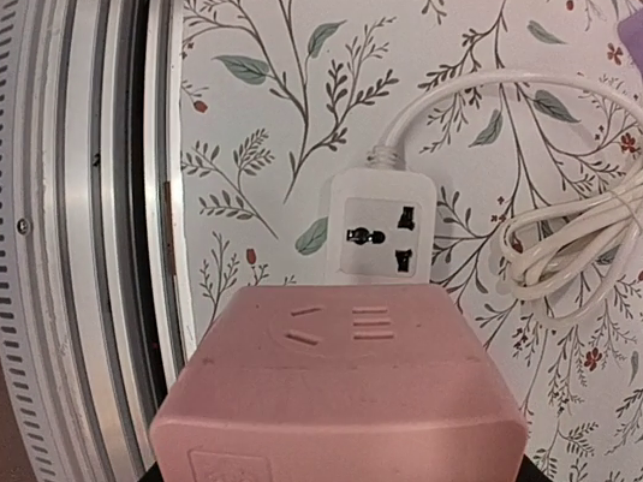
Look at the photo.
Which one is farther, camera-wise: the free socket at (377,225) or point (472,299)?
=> Of the free socket at (377,225) and point (472,299), the more remote from the camera is point (472,299).
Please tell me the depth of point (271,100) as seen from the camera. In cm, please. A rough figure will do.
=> Relative to the camera, point (271,100) sits at a depth of 21 cm.
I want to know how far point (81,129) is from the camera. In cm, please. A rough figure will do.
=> The depth of point (81,129) is 22 cm.
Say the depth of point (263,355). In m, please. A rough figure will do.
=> The distance from the camera to point (263,355) is 0.07 m.
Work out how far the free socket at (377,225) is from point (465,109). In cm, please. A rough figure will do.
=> The distance from the free socket at (377,225) to point (465,109) is 8 cm.
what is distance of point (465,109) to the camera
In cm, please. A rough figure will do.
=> Point (465,109) appears at a camera distance of 20 cm.
